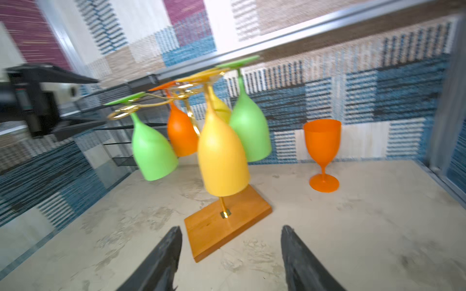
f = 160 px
### How should I move, left or right, to get my gripper in line with the orange goblet?
(A) right
(B) left
A

### how far forward must the claw go to be level with the orange goblet
(A) 14 centimeters
(B) 7 centimeters
(C) 28 centimeters
C

